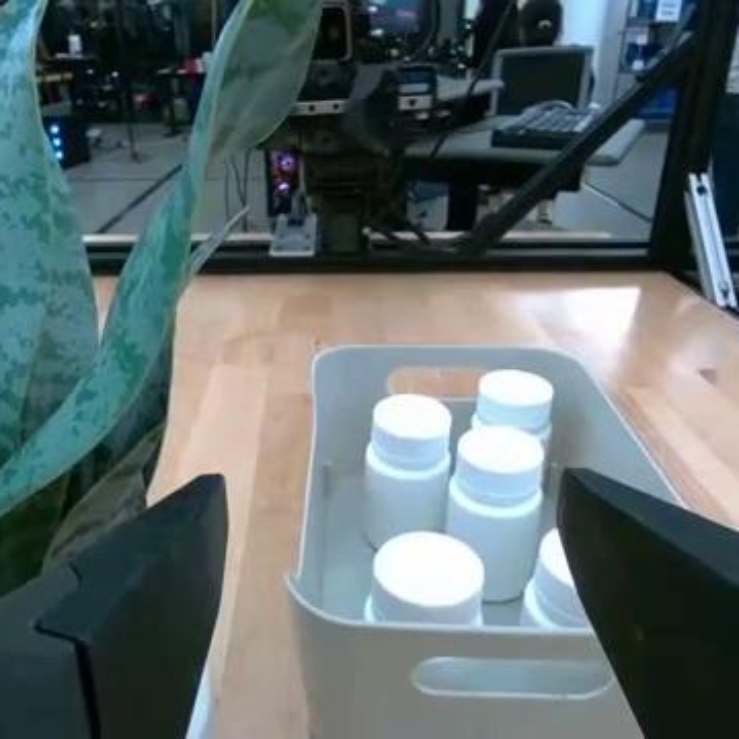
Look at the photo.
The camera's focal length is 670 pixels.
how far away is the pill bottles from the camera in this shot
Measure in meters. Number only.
0.269

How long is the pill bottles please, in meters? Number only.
0.075

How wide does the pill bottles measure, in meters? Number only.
0.039

